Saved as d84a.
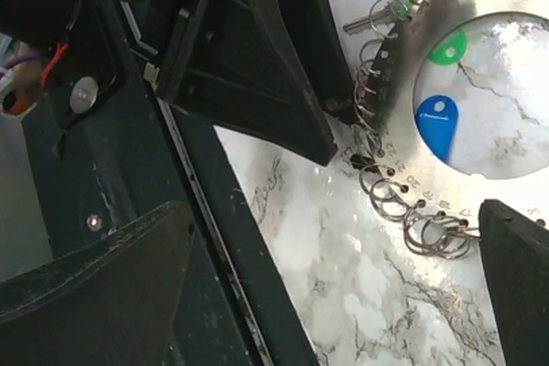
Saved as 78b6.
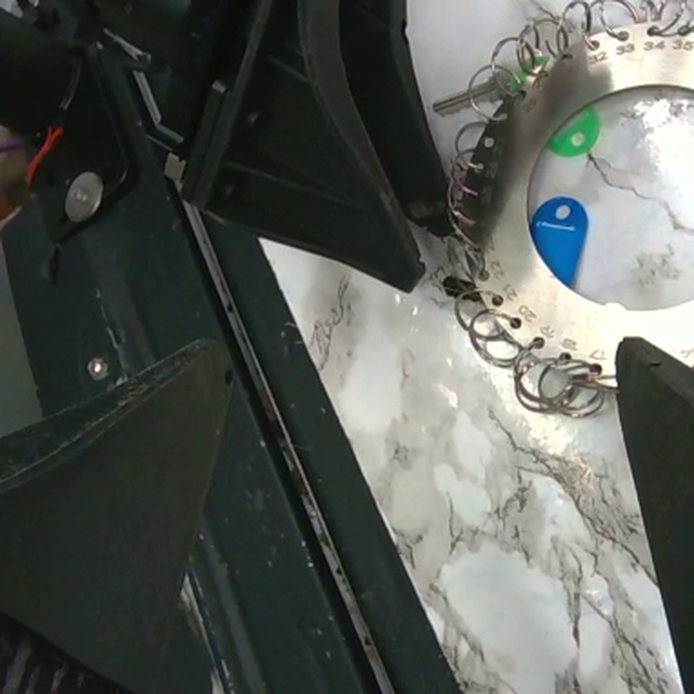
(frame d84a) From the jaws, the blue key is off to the right as seen in the photo.
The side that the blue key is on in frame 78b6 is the right.
